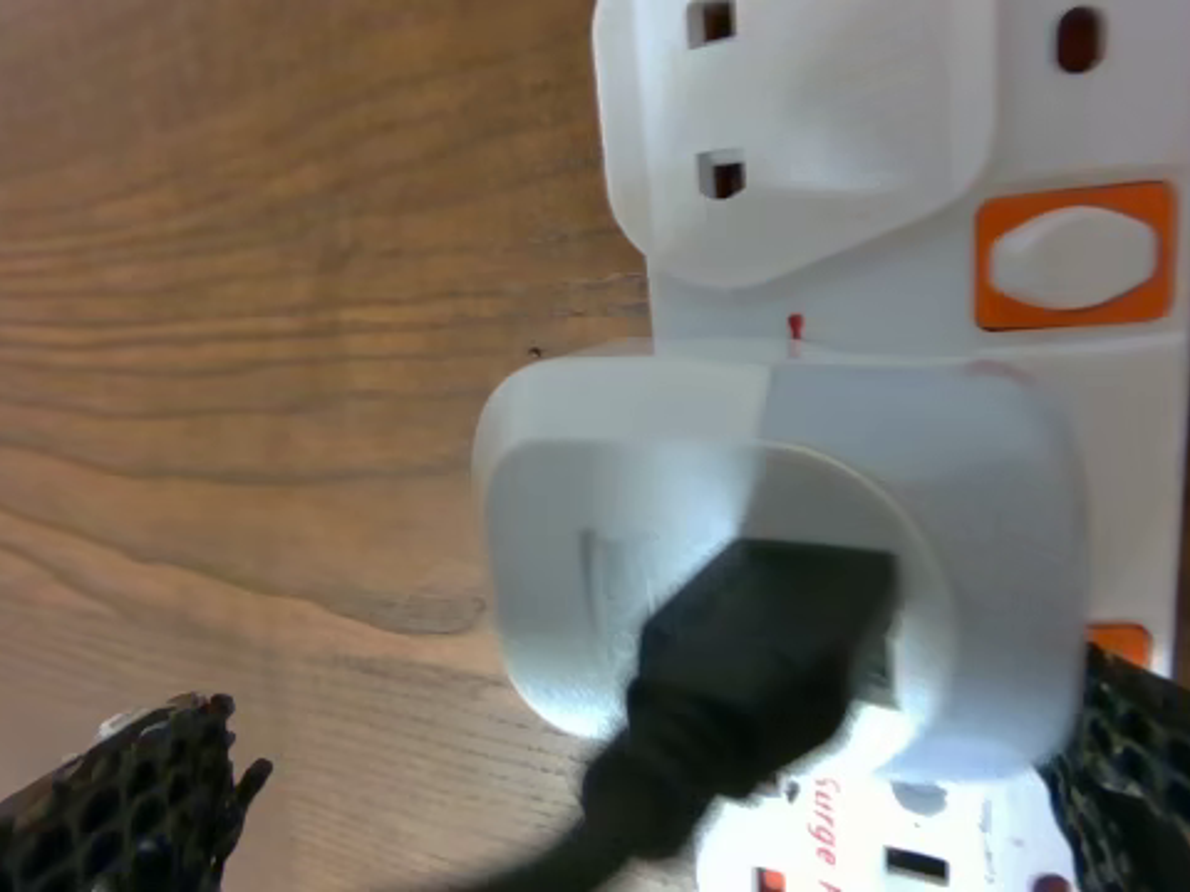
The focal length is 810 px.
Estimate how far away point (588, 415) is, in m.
0.088
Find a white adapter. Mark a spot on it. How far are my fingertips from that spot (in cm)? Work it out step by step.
Where the fingertips would meet: at (598, 737), depth ~ 9.5 cm
White adapter: at (908, 164), depth ~ 9.3 cm
Ahead = object depth - fingertip depth = 9.3 - 9.5 = -0.2 cm
Right of the fingertips ~ 3.6 cm
Down from the fingertips ~ -6.7 cm
Distance = sqrt(ahead**2 + right**2 + down**2) = sqrt((-0.2)**2 + 3.6**2 + (-6.7)**2) = 7.6 cm
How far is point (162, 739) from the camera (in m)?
0.083
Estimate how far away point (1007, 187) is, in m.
0.091
